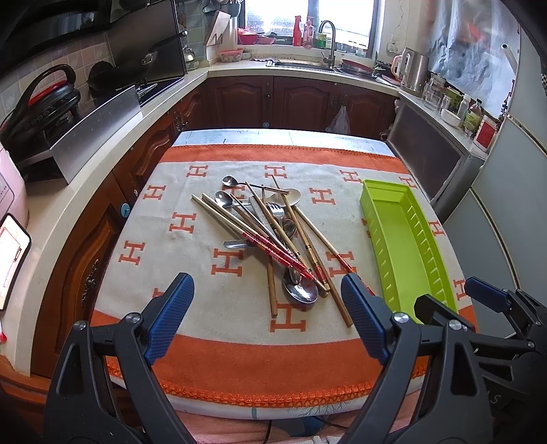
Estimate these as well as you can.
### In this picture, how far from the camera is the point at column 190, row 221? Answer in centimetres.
35.0 cm

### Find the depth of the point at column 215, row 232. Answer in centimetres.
33.8 cm

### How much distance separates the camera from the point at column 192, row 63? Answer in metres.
0.888 m

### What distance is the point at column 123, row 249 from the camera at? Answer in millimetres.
303 mm

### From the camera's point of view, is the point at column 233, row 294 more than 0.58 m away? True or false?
False

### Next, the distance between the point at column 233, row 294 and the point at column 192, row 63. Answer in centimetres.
118.9 cm

